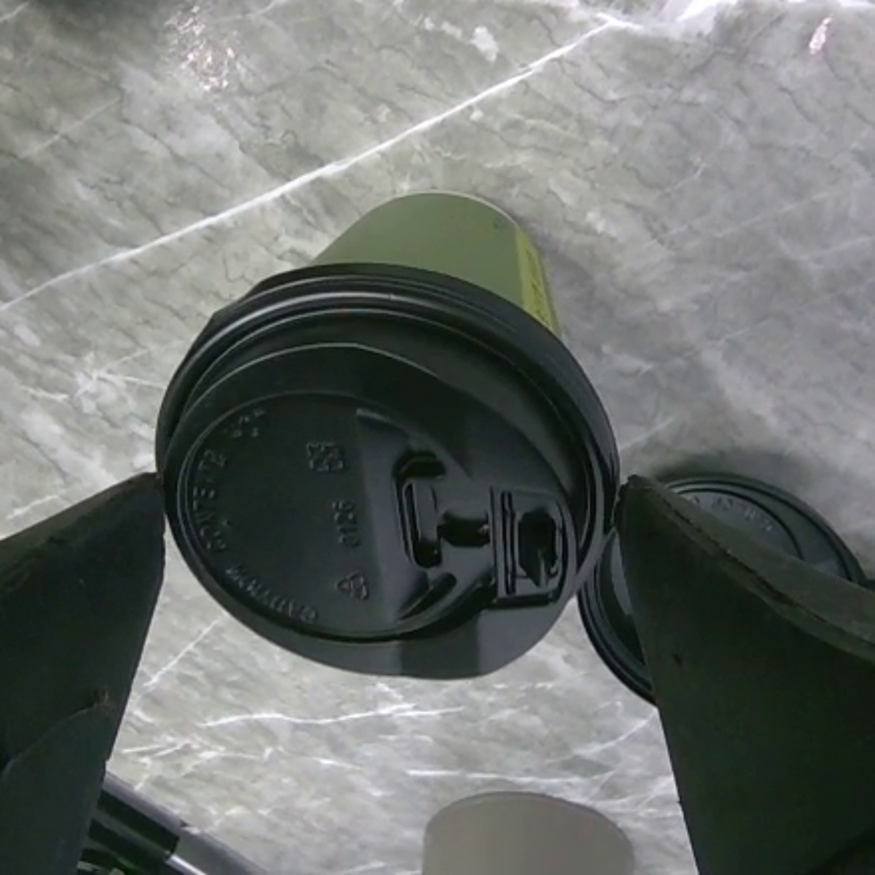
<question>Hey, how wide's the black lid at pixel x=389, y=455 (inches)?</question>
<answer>3.3</answer>
